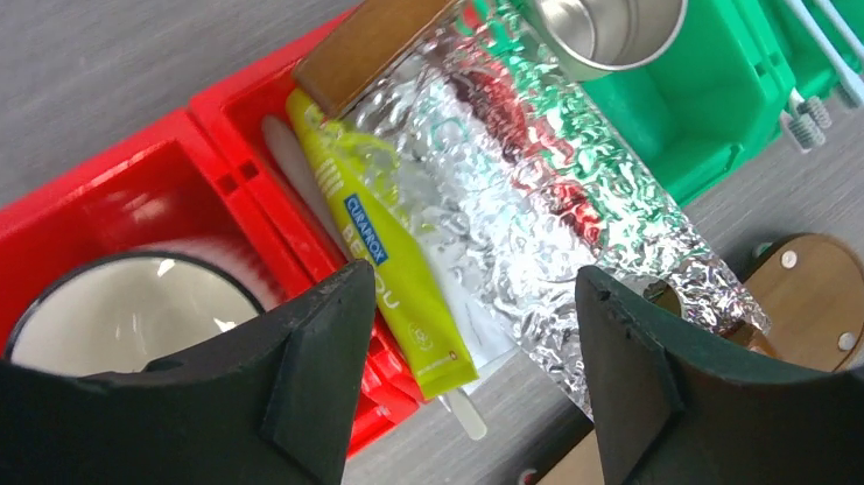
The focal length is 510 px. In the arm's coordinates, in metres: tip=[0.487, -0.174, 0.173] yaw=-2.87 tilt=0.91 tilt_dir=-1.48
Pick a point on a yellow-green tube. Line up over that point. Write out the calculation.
Yellow-green tube: at (380, 243)
Spot straight below the gripper: (458, 262)
Gap right in the image ≈ -0.025 m
Gap up in the image ≈ 0.005 m
Image right, in the arm's axes = (cos(yaw), sin(yaw)) = (cos(-2.87), sin(-2.87)) = (-0.963, -0.268)
Image up, in the arm's axes = (-sin(yaw), cos(yaw)) = (0.268, -0.963)
Move = gap right * image right + gap up * image up = -0.025 * (-0.963, -0.268) + 0.005 * (0.268, -0.963) = (0.025, 0.002) m
Target = tip + move = (0.487, -0.174) + (0.025, 0.002) = (0.512, -0.172) m
Distance to move = sqrt(0.025^2 + 0.002^2) = 0.025 m
Lined up before moving (within 0.02 m)? 0.025 >= 0.02, so no
